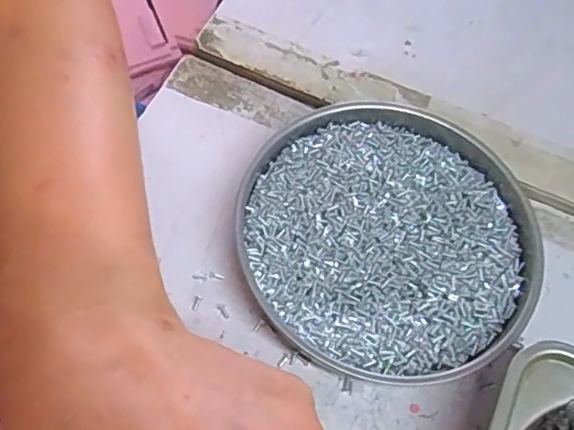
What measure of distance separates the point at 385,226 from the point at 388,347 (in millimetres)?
61

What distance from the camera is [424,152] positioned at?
0.984 ft

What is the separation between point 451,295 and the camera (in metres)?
0.267

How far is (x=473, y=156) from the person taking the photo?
0.980 ft

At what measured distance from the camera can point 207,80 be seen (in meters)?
0.326

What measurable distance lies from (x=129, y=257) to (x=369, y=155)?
5.87 inches

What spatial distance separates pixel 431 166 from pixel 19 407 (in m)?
0.218

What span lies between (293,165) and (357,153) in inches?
1.29

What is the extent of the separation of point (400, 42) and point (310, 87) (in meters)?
0.066

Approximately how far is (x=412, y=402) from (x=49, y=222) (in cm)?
17.1

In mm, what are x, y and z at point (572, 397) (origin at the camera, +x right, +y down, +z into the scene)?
(109, 70, 232)

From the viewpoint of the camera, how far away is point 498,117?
0.324m

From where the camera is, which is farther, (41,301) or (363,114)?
(363,114)

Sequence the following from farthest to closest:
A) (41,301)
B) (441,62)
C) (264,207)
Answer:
1. (441,62)
2. (264,207)
3. (41,301)

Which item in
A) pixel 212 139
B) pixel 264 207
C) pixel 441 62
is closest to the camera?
pixel 264 207

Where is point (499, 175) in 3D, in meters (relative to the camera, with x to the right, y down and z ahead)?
(0.104, -0.019, 0.293)

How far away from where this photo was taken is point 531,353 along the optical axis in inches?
9.14

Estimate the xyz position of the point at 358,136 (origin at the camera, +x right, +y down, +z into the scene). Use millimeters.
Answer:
(36, -40, 299)

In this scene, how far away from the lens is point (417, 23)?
1.162 feet

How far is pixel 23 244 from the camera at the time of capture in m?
0.171

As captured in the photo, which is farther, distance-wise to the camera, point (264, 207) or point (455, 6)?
point (455, 6)

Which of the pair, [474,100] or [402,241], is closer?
[402,241]

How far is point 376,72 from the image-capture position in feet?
1.090
